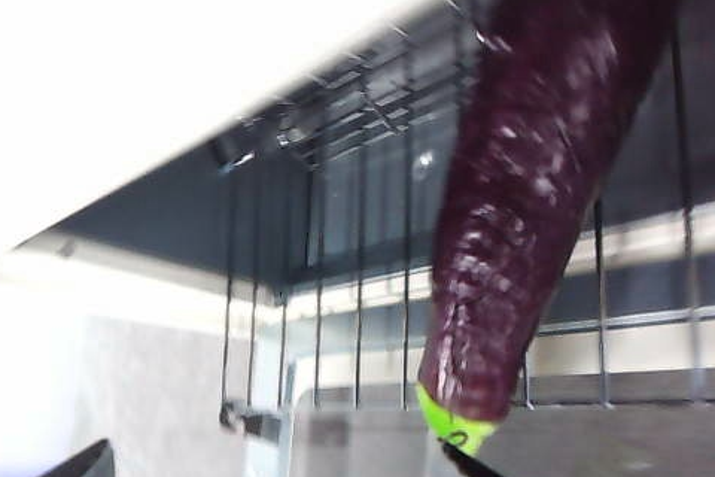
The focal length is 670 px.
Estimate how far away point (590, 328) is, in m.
0.266
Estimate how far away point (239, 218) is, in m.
0.328
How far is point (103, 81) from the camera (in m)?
0.147
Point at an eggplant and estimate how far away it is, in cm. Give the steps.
Pixel: (574, 38)
Opposite edges: (453, 156), (585, 213)
Size in pixels = √((585 - 453)² + (213 - 156)²) = 144 px
Real size ≈ 3.5 cm
Distance = focal length · real size / size in pixels = 670 · 3.5 / 144 = 16.3 cm
